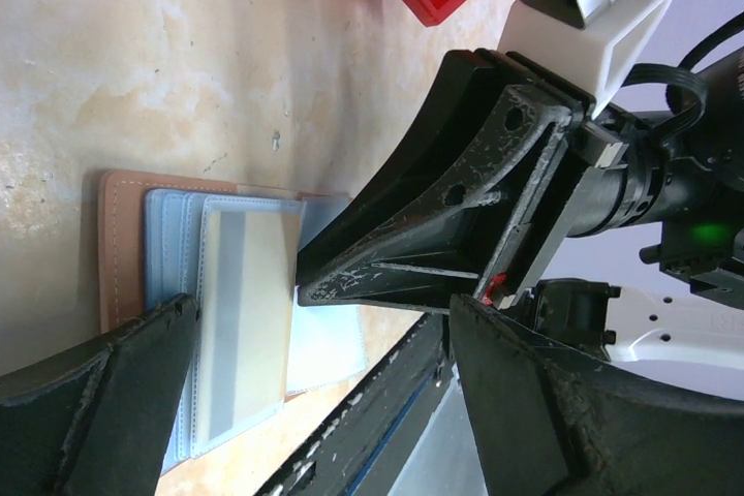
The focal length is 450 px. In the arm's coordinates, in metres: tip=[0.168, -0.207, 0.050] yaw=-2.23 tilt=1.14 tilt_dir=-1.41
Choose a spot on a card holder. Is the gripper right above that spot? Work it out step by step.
Card holder: at (249, 235)
Where the gripper would land: (238, 290)
Offset right in the picture ≈ 0.005 m
Offset up in the picture ≈ 0.021 m
Picture right, in the arm's axes = (cos(yaw), sin(yaw)) = (cos(-2.23), sin(-2.23)) = (-0.612, -0.790)
Picture up, in the arm's axes = (-sin(yaw), cos(yaw)) = (0.790, -0.612)
Move = offset right * picture right + offset up * picture up = 0.005 * (-0.612, -0.790) + 0.021 * (0.790, -0.612) = (0.014, -0.017) m
Goal = tip + move = (0.168, -0.207) + (0.014, -0.017) = (0.182, -0.224) m
Distance to move = sqrt(0.014^2 + (-0.017)^2) = 0.022 m
Lined up (within 0.02 m)? 0.022 >= 0.02, so no
